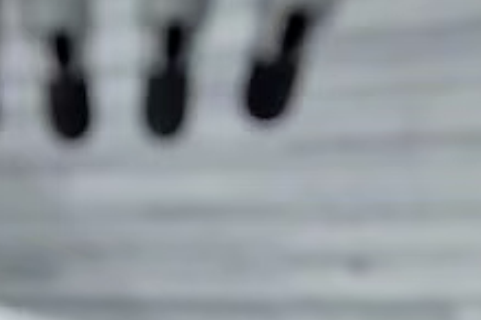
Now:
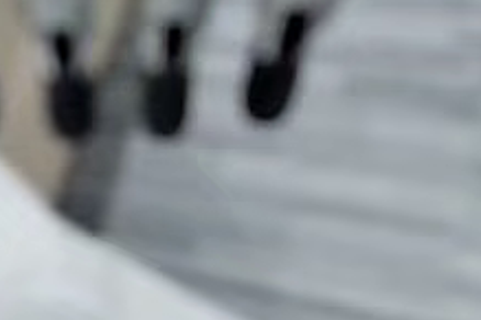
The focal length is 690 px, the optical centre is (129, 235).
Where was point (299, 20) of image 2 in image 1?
on the gripper
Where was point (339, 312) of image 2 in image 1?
[194, 307]
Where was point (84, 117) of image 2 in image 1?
on the gripper
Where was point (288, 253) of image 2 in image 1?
[140, 261]
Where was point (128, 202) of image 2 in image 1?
out of view
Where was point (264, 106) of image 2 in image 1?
on the gripper
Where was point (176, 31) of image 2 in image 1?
on the gripper
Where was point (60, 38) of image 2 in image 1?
on the gripper
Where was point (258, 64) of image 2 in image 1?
on the gripper
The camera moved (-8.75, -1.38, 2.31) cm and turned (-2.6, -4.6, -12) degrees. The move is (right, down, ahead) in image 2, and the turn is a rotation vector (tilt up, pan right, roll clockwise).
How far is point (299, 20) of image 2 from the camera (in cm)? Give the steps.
In image 1: it moves with the camera, so can't triangulate
Estimated depth ≈ 13.8 cm
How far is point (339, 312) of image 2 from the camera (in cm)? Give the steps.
In image 1: (194, 307)
Lens distortion: small
With the camera's turn undone = (194, 307) rotated by (2.6, 4.6, 12) degrees = (236, 294)
Disparity in x = 236 - 339 = -103 px
Pixels from centre = 236 - 129 = 107 px
Depth = (focal length · move right - pixels from centre · move ahead) / disparity = (690 · (-8.75) - 107 · 2.31) / (-103) = (-6037.5 - 247.17) / (-103) = -6284.67 / (-103) = 61.0 cm
